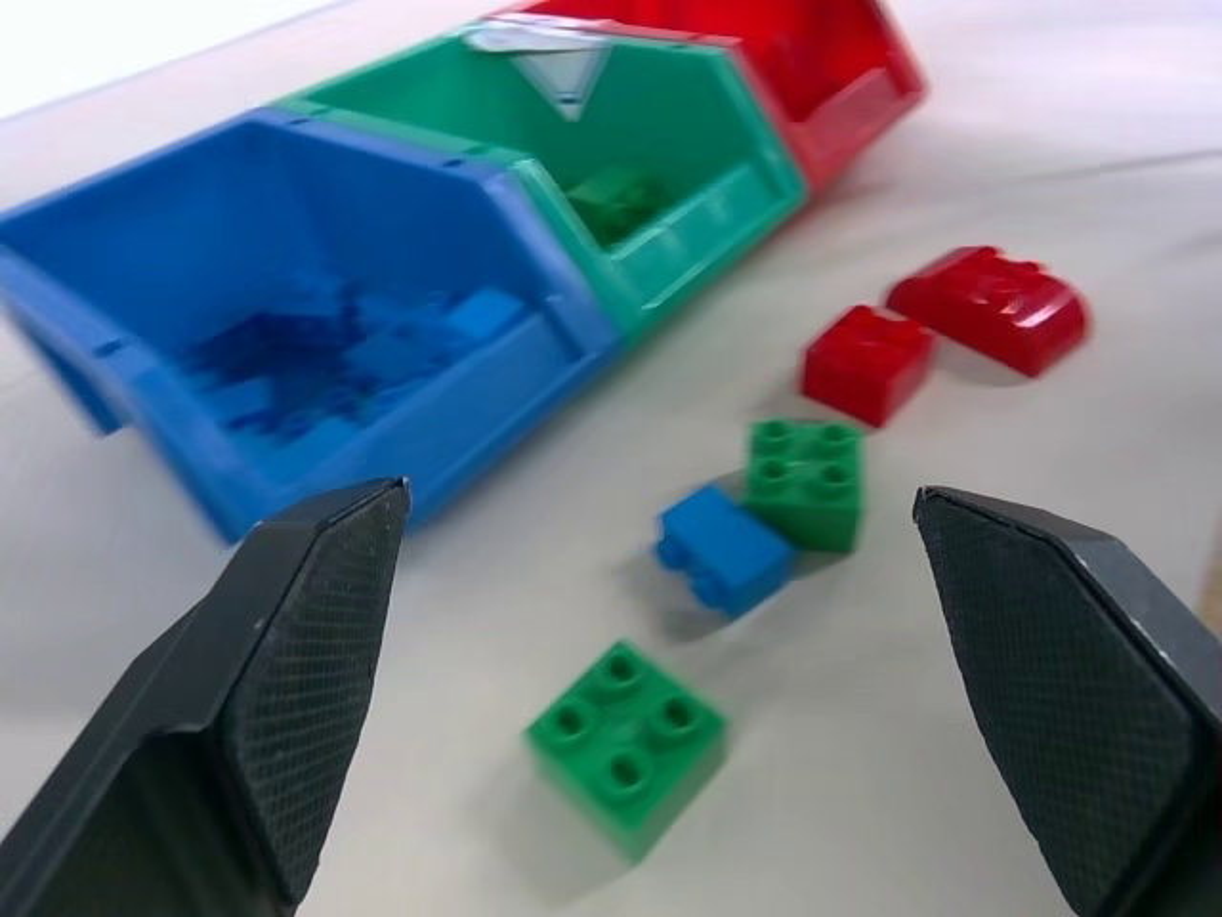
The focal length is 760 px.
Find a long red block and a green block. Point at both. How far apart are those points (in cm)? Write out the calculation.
Long red block: at (1007, 310), depth ≈ 24.9 cm
Green block: at (631, 744), depth ≈ 15.6 cm
Gap in the image plane ≈ 16.8 cm
Depth gap = 24.9 − 15.6 = 9.3 cm
Distance = √(gap in the image plane² + depth gap²) = √(16.8² + 9.3²) = 19.2 cm
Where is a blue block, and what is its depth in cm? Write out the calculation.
Pixel: (736, 562)
Edges: (677, 506), (766, 595)
Apparent span = √((766 − 677)² + (595 − 506)²) = 126 px
True span ≈ 3.3 cm
Depth = focal length × true span ÷ apparent span = 760 × 3.3 ÷ 126 = 19.9 cm
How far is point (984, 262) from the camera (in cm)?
26.8
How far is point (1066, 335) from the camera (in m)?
0.250
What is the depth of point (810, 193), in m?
0.306
